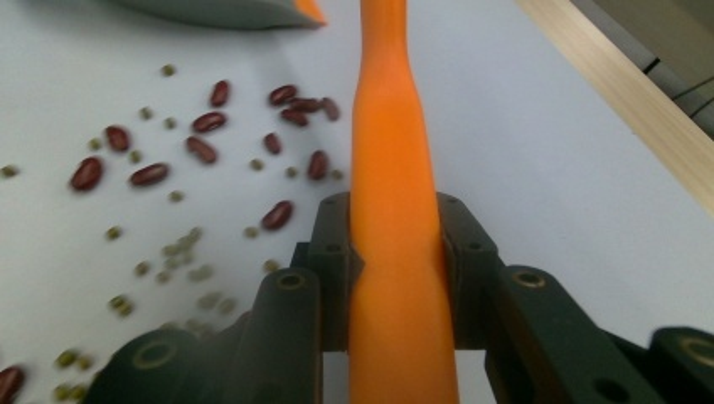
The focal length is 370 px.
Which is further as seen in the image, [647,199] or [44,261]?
[647,199]

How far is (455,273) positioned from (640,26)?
139.5cm

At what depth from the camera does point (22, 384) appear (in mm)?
113

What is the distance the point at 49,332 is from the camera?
0.395 feet

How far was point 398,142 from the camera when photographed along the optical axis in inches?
3.09

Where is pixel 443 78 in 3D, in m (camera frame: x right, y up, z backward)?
(0.053, 0.074, -0.221)

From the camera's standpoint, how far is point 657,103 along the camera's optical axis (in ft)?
0.933

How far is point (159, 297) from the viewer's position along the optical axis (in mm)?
132

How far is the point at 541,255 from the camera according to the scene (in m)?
0.172

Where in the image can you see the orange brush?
[393,209]

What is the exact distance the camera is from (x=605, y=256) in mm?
179

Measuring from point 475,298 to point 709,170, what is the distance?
291mm

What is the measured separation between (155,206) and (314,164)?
0.223 feet

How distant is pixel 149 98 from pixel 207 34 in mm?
54

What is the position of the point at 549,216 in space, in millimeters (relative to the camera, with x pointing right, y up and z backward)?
(98, -8, -184)

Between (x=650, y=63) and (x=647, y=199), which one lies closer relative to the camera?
(x=647, y=199)

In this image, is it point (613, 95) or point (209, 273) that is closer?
point (209, 273)

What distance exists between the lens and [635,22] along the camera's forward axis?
42.57 inches
